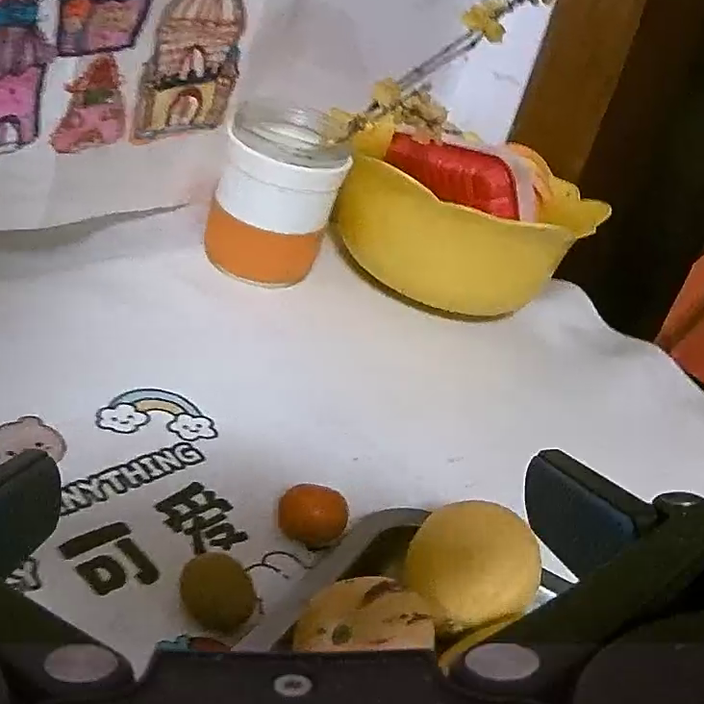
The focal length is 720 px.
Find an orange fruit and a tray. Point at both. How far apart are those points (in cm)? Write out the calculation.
Orange fruit: pixel (312, 513), depth ≈ 28.0 cm
Tray: pixel (382, 530), depth ≈ 29.1 cm
Gap across the image ≈ 3.2 cm
Depth gap = 29.1 - 28.0 = 1.1 cm
Distance = √(gap across the image² + depth gap²) = √(3.2² + 1.1²) = 3.4 cm
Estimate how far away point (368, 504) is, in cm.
32.1
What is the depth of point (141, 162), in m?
0.423
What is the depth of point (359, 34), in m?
0.509
